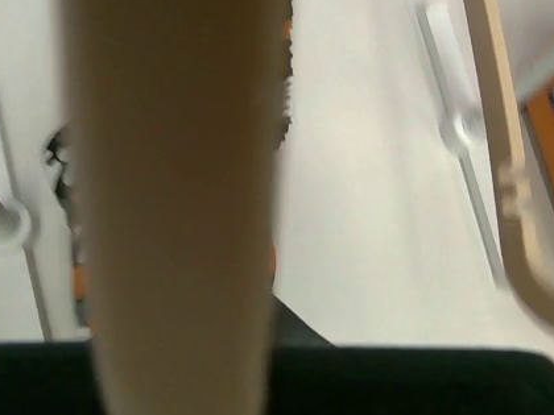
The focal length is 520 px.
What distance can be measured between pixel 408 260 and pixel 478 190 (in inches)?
4.51

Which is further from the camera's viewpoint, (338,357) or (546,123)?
(546,123)

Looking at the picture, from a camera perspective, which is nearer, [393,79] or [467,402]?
[467,402]

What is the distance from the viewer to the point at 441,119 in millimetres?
627

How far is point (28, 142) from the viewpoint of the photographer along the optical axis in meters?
0.524

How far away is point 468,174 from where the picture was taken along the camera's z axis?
60.4cm

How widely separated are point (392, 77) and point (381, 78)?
0.045 ft

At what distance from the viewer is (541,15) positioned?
70.9cm

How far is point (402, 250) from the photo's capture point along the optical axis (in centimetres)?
56.6

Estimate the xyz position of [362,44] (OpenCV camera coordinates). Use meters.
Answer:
(0.104, -0.203, 0.643)

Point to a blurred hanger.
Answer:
(173,169)

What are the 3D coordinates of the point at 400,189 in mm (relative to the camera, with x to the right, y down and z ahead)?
(136, -21, 589)

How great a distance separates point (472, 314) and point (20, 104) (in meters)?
0.533

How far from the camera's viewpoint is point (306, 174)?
0.574m

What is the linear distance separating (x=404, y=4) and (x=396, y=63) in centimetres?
9.4

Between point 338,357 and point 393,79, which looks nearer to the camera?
point 338,357

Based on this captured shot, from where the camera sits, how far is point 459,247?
0.580 meters

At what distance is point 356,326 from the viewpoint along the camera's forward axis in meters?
0.532
